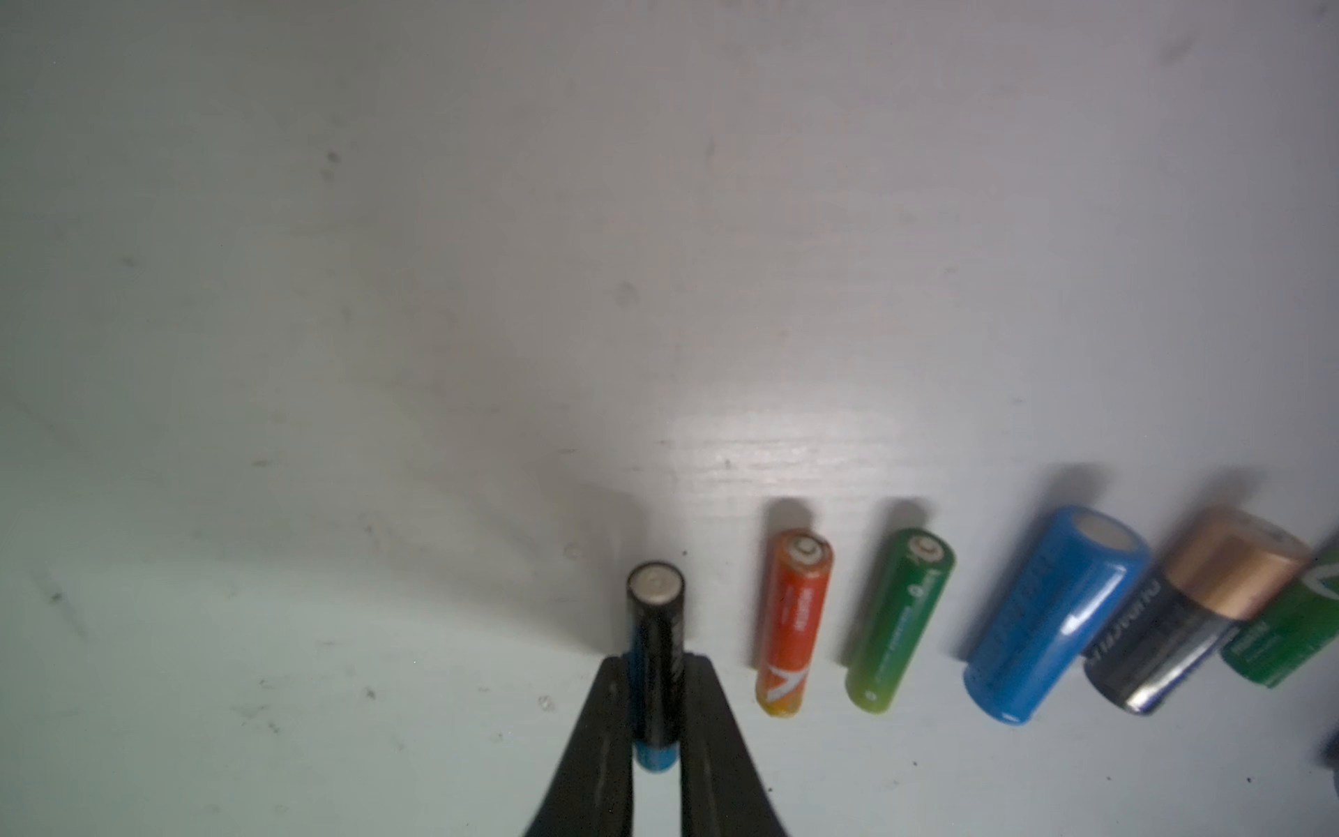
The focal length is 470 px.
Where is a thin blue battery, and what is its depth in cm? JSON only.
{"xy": [1085, 568], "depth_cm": 8.5}
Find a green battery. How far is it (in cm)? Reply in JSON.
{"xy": [918, 559], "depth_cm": 8.5}
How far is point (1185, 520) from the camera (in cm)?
9.8
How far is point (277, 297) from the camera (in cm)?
6.0
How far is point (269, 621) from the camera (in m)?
0.087
